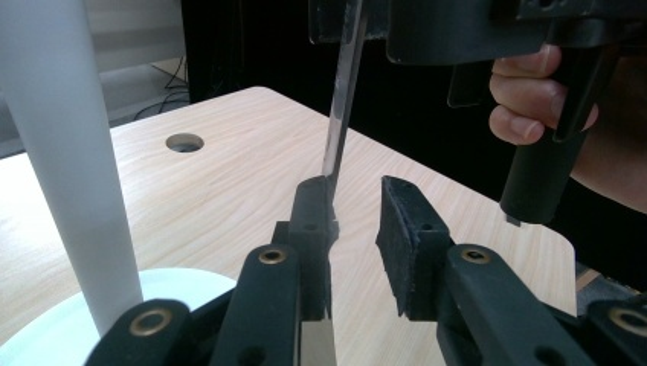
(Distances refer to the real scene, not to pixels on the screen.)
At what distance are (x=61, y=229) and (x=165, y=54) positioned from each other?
1.935m

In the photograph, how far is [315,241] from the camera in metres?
0.079

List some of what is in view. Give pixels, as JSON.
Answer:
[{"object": "utensil", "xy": [339, 115]}]

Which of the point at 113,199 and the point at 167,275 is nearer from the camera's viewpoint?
the point at 113,199

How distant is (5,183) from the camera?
341mm

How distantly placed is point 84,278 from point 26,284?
0.733 feet

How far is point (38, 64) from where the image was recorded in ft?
0.240

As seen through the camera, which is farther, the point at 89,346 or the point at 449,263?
the point at 89,346

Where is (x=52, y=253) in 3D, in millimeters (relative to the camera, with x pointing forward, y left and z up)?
(292, 241, -63)

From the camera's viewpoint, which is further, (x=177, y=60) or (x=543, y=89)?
(x=177, y=60)

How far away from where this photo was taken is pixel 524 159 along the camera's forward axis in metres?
0.186

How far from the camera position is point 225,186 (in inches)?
16.11

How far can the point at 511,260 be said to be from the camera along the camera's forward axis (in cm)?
41.6

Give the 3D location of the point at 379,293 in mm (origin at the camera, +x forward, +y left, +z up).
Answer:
(334, -56, -111)

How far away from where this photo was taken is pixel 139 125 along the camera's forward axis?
1.548 feet

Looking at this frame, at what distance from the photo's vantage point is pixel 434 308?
0.260ft

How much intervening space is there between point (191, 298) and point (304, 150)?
0.292 meters

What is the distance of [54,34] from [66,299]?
0.258 meters
